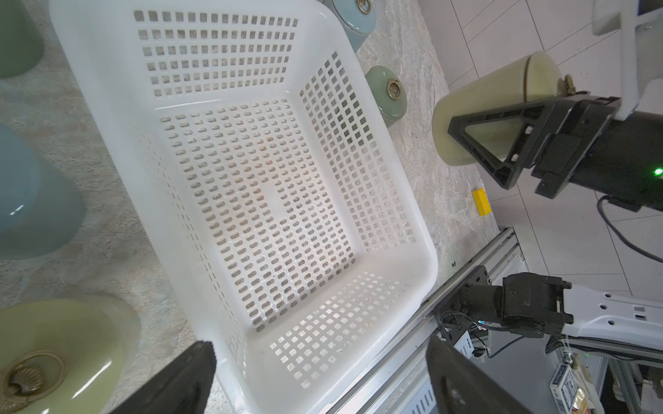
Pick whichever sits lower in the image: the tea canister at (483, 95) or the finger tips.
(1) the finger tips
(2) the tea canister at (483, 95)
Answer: (1)
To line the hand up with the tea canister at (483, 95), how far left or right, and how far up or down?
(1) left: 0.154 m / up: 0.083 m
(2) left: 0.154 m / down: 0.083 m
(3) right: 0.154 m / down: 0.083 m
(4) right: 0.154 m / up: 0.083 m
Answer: (4)
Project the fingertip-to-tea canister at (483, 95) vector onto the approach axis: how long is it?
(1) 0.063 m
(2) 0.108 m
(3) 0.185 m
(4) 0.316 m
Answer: (3)
